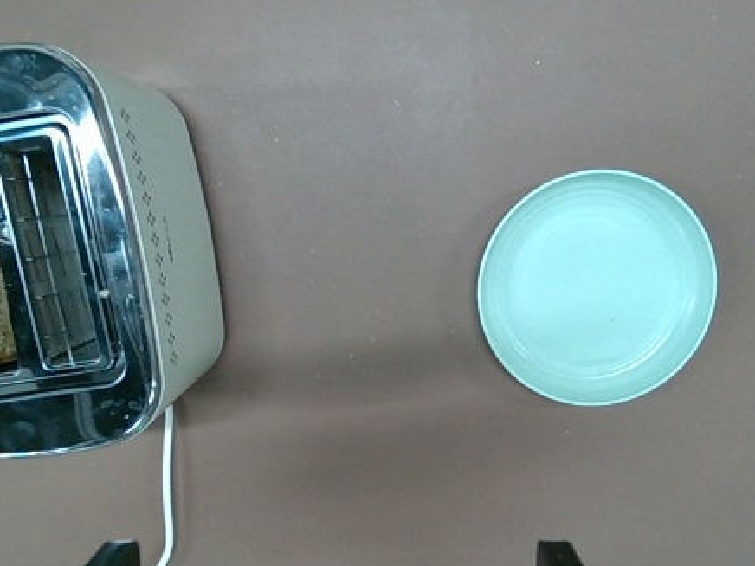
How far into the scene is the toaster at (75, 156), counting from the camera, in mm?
391 mm
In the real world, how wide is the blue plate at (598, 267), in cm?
19.9 cm
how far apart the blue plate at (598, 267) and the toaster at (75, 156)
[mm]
409 mm
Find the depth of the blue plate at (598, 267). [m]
0.570 m
